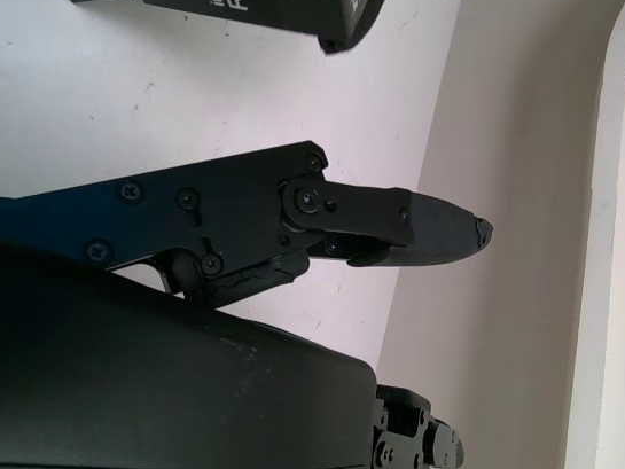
Query: distance from camera to the point at (479, 370), in centimetres?
Result: 62.5
Query: How far does the point at (108, 91) lie from the point of view of this shot, in centimetres?
Result: 21.1
Query: Give me the range from the camera to the point at (376, 63). Give it in centimetres.
Result: 42.7
Query: From the viewpoint of this shot, is the point at (195, 87) under 10 cm away?
Result: Nope.
Query: Tell me how far into the scene the point at (460, 289) sits, measured from the camera. Give it in centimetres.
Result: 66.4
Query: please estimate depth for the point at (588, 31)
Give it in centimetres.
Result: 70.5
